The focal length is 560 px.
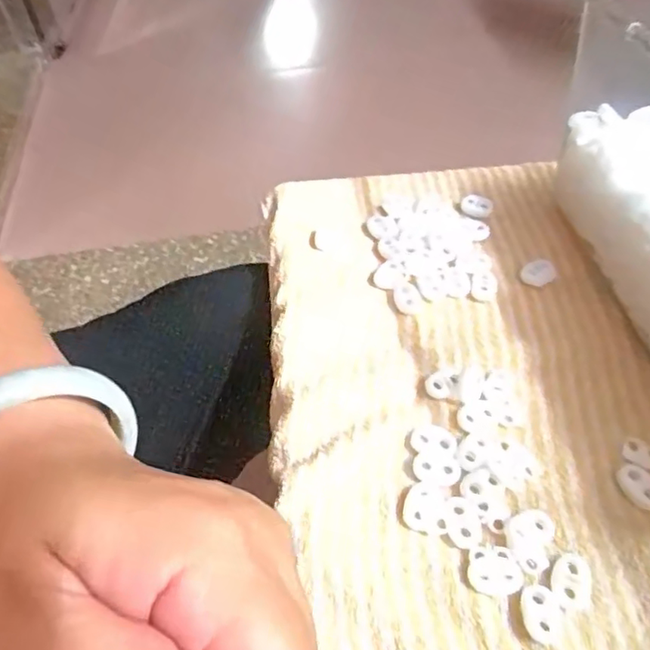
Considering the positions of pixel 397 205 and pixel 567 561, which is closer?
pixel 567 561

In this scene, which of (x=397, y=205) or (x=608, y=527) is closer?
(x=608, y=527)

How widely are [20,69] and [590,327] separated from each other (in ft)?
5.22

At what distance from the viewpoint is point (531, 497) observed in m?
0.26

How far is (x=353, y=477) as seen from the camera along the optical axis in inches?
10.61

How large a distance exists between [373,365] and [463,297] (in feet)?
0.24

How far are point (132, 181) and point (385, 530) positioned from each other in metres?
1.49

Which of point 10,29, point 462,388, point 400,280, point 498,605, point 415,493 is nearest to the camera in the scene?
point 498,605

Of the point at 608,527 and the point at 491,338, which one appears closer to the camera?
the point at 608,527

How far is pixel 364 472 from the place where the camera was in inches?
10.67

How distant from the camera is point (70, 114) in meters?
1.50

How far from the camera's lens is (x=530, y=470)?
268mm

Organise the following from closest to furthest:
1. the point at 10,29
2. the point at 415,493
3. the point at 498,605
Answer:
the point at 498,605 < the point at 415,493 < the point at 10,29

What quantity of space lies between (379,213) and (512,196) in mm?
97

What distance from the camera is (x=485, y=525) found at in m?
0.25

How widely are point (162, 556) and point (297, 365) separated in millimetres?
206

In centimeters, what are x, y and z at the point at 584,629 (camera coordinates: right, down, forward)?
(10.6, 12.4, 22.8)

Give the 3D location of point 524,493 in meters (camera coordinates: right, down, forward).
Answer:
(0.094, 0.079, 0.263)

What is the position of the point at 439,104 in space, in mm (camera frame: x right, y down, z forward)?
(410, -788, 2004)

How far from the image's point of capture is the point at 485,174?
41.7 centimetres

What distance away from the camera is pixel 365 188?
41.2 cm

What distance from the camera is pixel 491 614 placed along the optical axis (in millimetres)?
233

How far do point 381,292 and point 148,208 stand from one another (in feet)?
4.48
